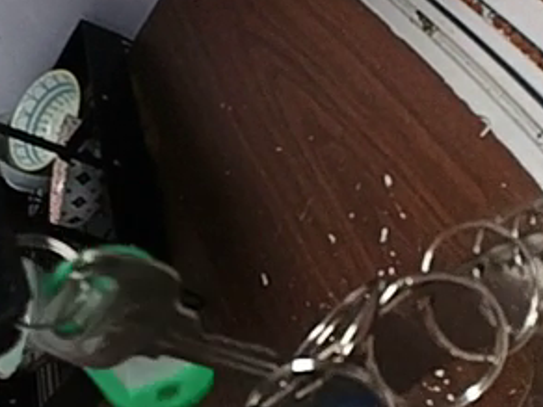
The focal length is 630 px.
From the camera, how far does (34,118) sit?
2.322 feet

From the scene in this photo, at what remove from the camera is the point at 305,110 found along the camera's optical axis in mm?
442

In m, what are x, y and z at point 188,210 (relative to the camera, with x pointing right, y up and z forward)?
(-0.069, -0.006, 0.519)

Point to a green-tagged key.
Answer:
[127, 335]

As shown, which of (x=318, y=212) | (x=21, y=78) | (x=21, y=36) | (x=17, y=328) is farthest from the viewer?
(x=21, y=78)

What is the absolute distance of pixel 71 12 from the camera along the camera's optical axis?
66.8 cm

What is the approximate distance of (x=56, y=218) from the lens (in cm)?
60.6

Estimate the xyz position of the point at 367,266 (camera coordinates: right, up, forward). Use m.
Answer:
(0.057, -0.037, 0.371)

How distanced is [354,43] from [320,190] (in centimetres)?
10.4

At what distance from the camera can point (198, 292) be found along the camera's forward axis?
1.592 ft

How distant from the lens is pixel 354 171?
0.395m

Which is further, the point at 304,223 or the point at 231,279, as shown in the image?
the point at 231,279

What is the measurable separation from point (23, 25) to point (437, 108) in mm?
507

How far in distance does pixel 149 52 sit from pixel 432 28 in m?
0.355

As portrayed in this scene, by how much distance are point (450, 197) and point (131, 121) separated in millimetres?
356

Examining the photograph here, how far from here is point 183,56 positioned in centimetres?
58.6

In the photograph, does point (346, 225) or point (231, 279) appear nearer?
point (346, 225)

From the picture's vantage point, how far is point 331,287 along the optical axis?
0.387 m
